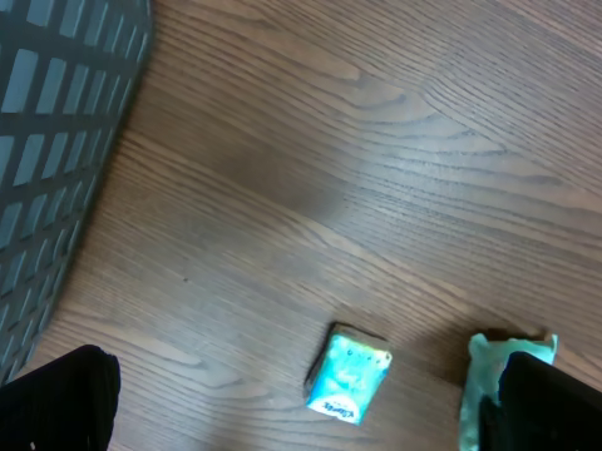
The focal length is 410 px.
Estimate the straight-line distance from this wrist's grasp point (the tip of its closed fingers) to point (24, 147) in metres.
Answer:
0.17

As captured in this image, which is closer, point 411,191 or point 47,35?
point 47,35

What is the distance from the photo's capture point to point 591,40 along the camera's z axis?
302mm

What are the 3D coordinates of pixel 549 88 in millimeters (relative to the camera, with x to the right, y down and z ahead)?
(193, -106, 311)

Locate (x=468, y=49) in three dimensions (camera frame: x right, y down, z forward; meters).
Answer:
(0.127, -0.134, 0.306)

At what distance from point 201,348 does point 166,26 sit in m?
0.27

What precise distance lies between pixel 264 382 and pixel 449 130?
0.27 metres

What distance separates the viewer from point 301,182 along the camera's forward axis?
0.33m

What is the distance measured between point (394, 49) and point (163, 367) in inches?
13.18

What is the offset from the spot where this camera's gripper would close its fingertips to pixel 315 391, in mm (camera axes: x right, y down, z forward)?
(12, 107, 249)

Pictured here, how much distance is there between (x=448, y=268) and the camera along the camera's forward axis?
1.133ft

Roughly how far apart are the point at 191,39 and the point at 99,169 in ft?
0.39

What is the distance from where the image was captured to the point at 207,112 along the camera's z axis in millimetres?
321

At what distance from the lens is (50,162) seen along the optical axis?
0.21 metres

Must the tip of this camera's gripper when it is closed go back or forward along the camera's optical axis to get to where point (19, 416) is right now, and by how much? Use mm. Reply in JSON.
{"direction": "back", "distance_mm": 27}

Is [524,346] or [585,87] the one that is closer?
[585,87]

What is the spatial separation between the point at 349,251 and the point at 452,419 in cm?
19.2

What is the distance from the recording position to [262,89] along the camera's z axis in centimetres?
31.6

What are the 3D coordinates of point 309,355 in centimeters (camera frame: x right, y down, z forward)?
(0.7, 11.7, 36.6)

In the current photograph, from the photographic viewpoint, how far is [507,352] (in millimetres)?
339

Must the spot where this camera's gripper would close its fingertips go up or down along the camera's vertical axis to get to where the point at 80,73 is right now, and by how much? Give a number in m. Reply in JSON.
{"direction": "up", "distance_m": 0.110}

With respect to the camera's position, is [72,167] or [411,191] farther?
[411,191]

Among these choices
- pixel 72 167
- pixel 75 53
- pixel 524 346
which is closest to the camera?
pixel 75 53

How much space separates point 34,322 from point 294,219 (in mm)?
210

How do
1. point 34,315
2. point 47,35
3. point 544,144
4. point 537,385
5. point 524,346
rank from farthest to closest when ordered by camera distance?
point 524,346
point 544,144
point 34,315
point 47,35
point 537,385

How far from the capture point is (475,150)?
323 millimetres

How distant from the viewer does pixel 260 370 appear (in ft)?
1.22
